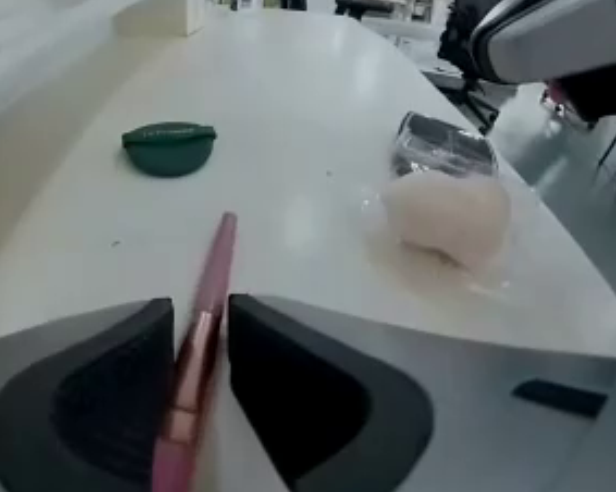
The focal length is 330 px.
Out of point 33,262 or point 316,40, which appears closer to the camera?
point 33,262

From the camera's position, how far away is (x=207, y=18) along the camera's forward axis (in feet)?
1.308

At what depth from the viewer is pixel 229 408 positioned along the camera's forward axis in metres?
0.113

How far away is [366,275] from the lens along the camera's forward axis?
0.507 feet

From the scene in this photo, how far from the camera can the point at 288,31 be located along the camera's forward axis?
43.2 cm

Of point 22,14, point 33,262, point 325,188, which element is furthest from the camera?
point 325,188

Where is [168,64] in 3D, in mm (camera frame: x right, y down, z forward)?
(-130, -177, 269)

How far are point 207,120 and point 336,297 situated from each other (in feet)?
0.490

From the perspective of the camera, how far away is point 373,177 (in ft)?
0.677

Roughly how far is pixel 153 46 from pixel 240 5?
23.7 centimetres

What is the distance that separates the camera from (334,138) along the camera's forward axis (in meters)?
0.229

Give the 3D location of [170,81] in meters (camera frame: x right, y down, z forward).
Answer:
(-0.114, -0.141, 0.243)

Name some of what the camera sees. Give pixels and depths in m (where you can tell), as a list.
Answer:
- dark green compact (173, 144): 0.166 m
- beige sponge (449, 216): 0.155 m
- slim pink makeup stick (201, 331): 0.116 m
- small clear case (442, 144)

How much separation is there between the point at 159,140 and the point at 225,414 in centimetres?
13.9

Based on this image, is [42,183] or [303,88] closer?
[42,183]

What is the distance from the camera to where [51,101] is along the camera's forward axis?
18.1cm

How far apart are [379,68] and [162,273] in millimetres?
361

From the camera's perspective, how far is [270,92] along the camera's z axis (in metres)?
0.264
